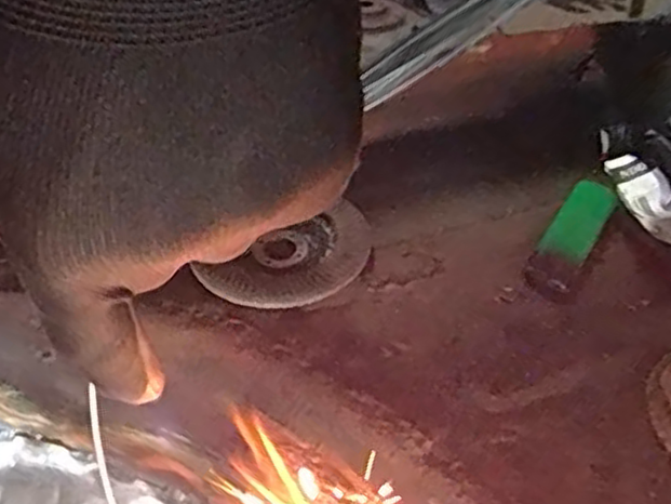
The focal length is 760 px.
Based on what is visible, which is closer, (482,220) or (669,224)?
(669,224)

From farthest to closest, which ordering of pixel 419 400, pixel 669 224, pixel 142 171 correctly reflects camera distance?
pixel 669 224 > pixel 419 400 > pixel 142 171

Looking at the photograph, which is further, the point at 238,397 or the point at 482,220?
the point at 482,220

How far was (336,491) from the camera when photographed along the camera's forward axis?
328 mm

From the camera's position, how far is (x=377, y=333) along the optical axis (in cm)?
34.0

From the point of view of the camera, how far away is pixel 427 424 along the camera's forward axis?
30.4 centimetres

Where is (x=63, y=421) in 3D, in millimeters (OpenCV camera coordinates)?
(-144, 89, 395)

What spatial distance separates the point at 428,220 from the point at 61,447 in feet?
0.756

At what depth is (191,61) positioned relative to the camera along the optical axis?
0.157m

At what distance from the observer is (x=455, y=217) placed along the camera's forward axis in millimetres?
401

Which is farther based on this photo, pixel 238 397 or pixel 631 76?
pixel 631 76

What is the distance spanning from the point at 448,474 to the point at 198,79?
192mm

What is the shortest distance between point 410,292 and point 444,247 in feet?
0.118

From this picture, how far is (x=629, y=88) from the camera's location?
1.472 feet

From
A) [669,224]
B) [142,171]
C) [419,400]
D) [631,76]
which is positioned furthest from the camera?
[631,76]

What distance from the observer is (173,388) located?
35.6 centimetres

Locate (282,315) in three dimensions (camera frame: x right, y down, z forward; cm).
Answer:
(-2.4, 2.9, 34.2)

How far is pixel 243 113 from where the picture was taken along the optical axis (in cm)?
16.5

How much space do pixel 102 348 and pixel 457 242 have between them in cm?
22.0

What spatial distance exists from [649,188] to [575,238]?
0.149 ft

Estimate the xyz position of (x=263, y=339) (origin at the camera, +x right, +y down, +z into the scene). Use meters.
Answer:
(-0.032, 0.039, 0.337)

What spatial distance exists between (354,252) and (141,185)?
0.676 ft

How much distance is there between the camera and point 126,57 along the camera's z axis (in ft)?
0.498
